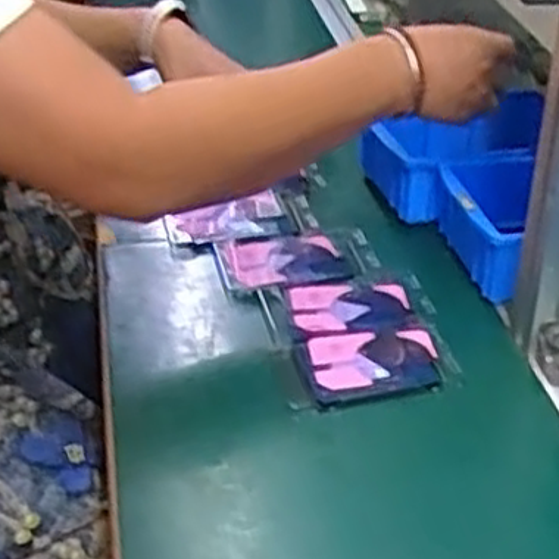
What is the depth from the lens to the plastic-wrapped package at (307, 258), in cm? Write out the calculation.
Opposite edges: (219, 268), (373, 252)
True span parallel to the image plane ≈ 12.4 cm
Span in the image = √((373 − 219)² + (268 − 252)²) = 155 px
Focal length ≈ 970 px
Depth = focal length × true span / span in the image = 970 × 12.4 / 155 = 77.6 cm
